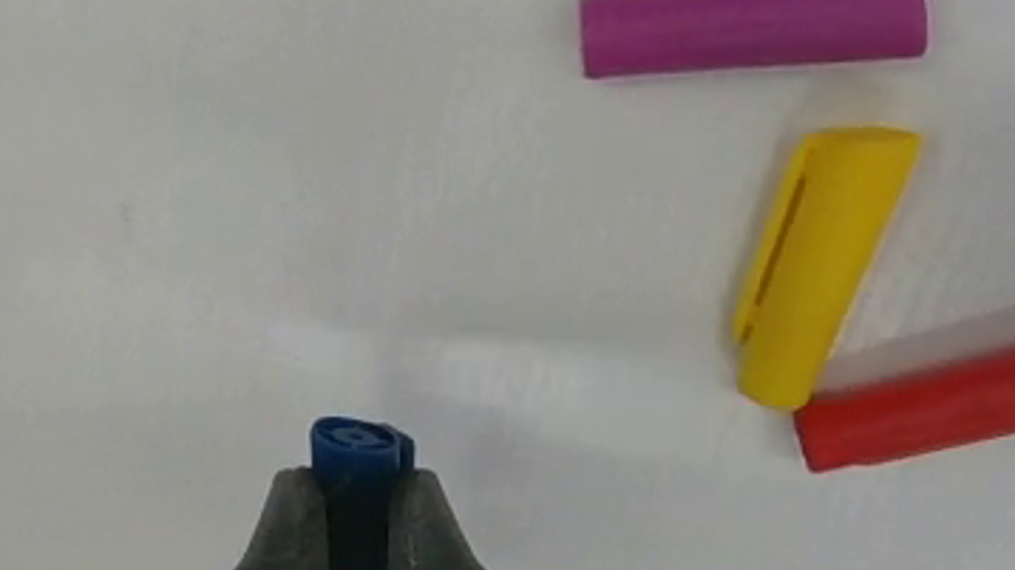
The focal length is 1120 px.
Q1. If a spotlight crossed the photo starting at the left edge, would it light the yellow cap at (820, 262) after or before lighting the centre?
A1. After

Q2. Were the wrist camera rolled upside down about its lens axis, would the blue cap at (355, 460) show up to the right or left of the yellow cap at (820, 262)?
A2. Right

Q3. If the arms must not cross, with one working from the image's left and the other from its right, which object goes to the right arm, the red cap at (951, 401) or the blue cap at (355, 460)?
A3. The red cap

Q4. Of the two ends of the x-interval covering the magenta cap at (752, 7) and the red cap at (951, 401), which, left or right, is set by the magenta cap at (752, 7)?
A4. Left

Q5. Is the magenta cap at (752, 7) more or less of a hazard to an arm working on the right side of the view than to one on the left?
A5. More

